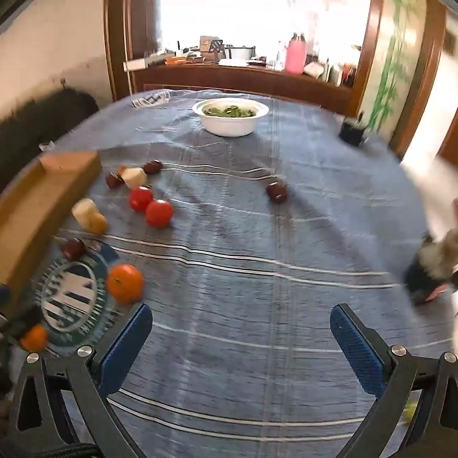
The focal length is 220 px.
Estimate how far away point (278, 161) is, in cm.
34.8
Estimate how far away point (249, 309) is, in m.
0.191
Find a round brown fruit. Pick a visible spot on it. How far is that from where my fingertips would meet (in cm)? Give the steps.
Where the fingertips would meet: at (241, 302), depth ≈ 12.9 cm
Round brown fruit: at (276, 190), depth ≈ 27.3 cm
Ahead = object depth - fingertip depth = 27.3 - 12.9 = 14.4 cm
Right of the fingertips ≈ 4.6 cm
Down from the fingertips ≈ -10.4 cm
Distance = √(ahead² + right² + down²) = √(14.4² + 4.6² + (-10.4)²) = 18.3 cm
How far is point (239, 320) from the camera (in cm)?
18.5
